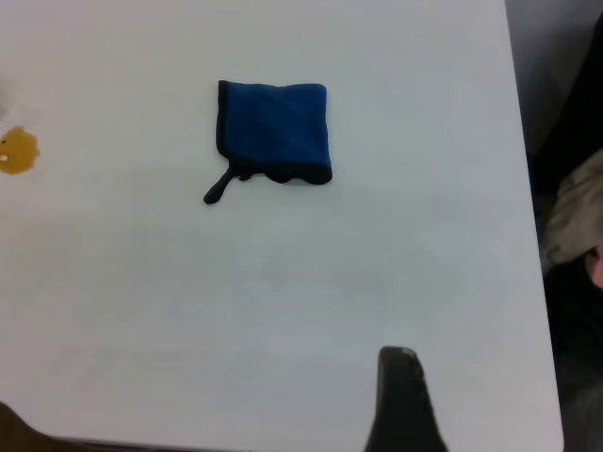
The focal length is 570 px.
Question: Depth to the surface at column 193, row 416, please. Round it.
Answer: 0.46 m

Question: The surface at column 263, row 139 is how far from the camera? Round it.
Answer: 0.57 m

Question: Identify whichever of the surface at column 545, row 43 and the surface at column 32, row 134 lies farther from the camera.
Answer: the surface at column 545, row 43

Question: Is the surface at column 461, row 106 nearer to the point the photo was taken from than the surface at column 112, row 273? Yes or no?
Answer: no

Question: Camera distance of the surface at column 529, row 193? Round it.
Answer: 0.56 m

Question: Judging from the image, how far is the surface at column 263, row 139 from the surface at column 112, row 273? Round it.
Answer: 0.19 m

